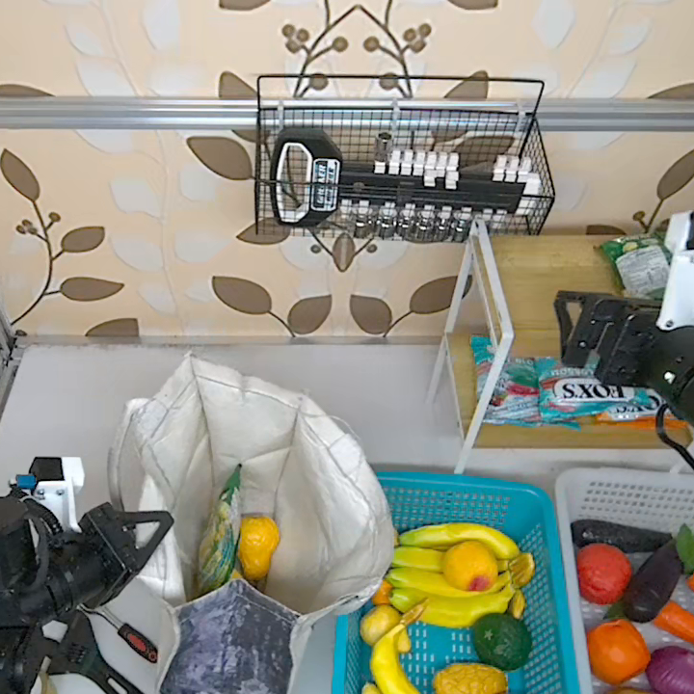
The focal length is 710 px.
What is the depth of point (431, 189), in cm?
83.3
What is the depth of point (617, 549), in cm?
91.1
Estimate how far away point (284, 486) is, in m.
1.004
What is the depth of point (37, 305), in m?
1.217
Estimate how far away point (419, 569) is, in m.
0.904
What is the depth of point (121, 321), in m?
1.238
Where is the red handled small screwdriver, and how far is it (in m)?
(128, 634), 0.892 m
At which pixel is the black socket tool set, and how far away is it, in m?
(406, 196), 0.848 m
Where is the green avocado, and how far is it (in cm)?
(502, 640), 83.1 cm
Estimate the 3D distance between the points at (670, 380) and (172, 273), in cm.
81.6
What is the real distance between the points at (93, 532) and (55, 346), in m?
0.679
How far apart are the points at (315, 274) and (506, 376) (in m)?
0.380
